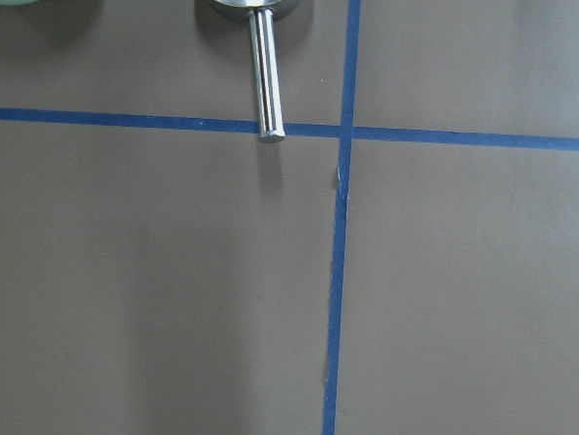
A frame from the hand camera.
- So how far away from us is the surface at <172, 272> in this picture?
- About 370 millimetres.
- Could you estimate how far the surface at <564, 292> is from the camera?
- About 370 millimetres.
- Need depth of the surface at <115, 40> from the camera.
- About 369 millimetres.
